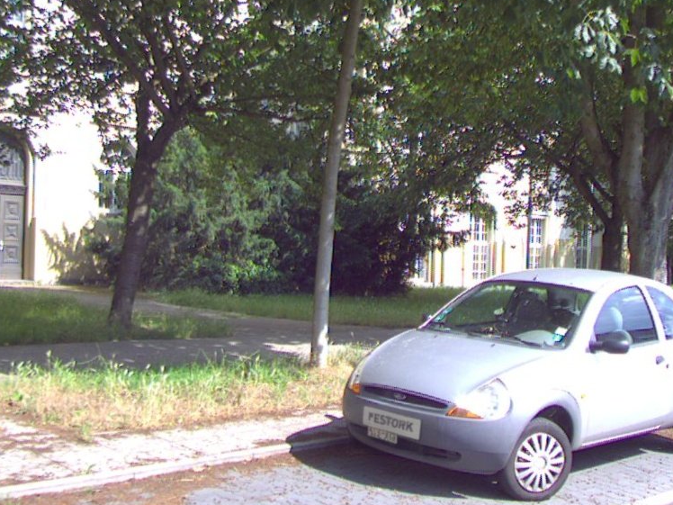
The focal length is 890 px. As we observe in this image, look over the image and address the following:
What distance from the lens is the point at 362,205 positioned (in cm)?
2738

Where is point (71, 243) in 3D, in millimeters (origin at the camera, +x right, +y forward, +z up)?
(-8413, 27716, 283)

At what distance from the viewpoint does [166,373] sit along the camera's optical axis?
8714mm

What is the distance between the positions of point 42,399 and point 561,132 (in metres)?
19.2

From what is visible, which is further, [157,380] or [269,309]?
[269,309]

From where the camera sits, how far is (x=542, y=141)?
2528 cm

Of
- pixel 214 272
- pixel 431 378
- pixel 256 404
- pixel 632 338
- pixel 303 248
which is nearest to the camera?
pixel 431 378

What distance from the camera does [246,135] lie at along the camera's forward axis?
16.6 meters

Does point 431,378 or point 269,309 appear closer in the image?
point 431,378

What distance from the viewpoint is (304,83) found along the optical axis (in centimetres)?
1535

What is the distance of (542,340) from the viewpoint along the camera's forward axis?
628cm

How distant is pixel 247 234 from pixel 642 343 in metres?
21.9

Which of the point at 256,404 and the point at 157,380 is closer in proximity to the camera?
the point at 256,404

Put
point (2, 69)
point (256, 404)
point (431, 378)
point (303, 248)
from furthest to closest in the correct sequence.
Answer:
1. point (303, 248)
2. point (2, 69)
3. point (256, 404)
4. point (431, 378)

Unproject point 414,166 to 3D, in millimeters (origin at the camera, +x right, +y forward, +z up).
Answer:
(1770, 21049, 1912)

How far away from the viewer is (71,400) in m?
7.46

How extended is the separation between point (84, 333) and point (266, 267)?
45.1ft

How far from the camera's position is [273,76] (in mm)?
14897

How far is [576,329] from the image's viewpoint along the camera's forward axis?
6397mm

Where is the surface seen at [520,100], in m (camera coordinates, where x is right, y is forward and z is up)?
(4.01, 20.08, 3.21)

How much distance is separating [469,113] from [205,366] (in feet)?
41.2

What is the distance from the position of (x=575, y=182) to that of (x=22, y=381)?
2207 cm

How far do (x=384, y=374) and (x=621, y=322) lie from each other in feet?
6.96
